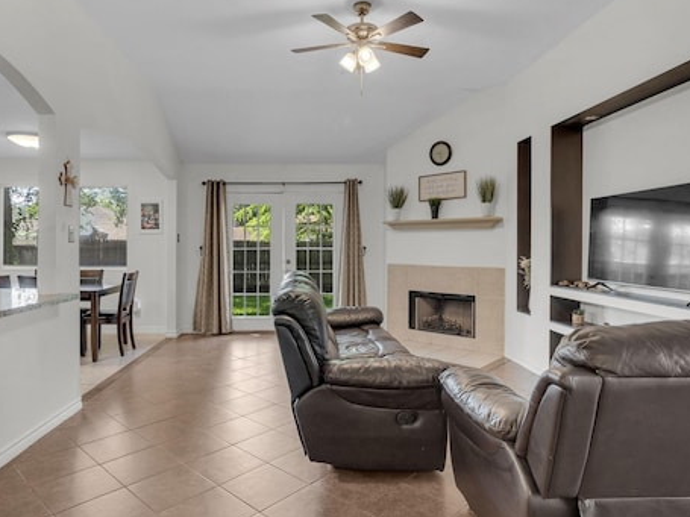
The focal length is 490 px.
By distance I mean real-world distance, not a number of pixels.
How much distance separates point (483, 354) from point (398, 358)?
301 centimetres

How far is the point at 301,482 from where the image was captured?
240cm

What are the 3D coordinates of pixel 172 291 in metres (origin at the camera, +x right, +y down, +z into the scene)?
(-2.32, 0.45, 6.37)

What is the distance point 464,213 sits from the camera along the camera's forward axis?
17.8ft

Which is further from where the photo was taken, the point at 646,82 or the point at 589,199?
the point at 589,199

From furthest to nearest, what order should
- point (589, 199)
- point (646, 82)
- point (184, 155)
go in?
point (184, 155) > point (589, 199) > point (646, 82)

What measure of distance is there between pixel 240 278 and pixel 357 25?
4400mm

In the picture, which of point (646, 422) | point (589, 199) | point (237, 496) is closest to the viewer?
point (646, 422)

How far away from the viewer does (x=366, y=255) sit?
22.7 feet

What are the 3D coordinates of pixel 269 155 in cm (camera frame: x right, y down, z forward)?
(-104, -140, 658)

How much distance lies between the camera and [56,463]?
2517mm

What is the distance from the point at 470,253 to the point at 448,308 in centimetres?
74

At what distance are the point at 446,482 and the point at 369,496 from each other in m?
0.42

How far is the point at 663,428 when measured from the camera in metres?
1.38

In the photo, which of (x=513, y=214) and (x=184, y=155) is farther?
(x=184, y=155)

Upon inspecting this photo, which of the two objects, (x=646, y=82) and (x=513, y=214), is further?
(x=513, y=214)

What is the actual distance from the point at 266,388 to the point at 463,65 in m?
3.32

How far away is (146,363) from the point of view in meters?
4.85

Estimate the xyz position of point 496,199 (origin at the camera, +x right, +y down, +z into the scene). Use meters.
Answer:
(1.53, -0.60, 5.09)

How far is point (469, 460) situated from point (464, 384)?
0.29m

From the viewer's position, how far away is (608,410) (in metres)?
1.36

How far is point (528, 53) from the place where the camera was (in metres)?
4.22

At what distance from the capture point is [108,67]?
3.74m
